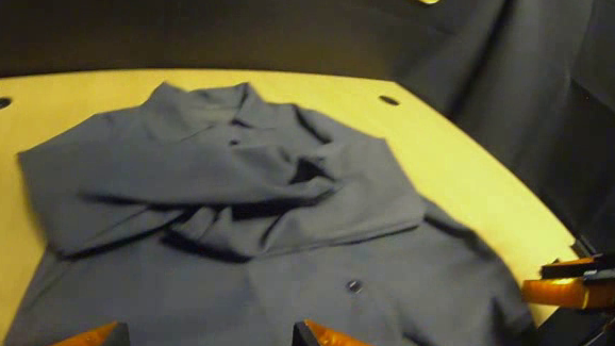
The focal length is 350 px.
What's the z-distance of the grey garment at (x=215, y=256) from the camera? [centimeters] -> Maybe 28.3cm.
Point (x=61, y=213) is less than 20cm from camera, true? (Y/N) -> N
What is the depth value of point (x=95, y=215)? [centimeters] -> Approximately 25.4cm.
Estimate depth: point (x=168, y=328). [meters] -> That's 0.209m.
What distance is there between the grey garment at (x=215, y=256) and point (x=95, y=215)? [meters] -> The distance is about 0.116m.
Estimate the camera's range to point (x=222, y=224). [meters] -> I'd say 0.277m.
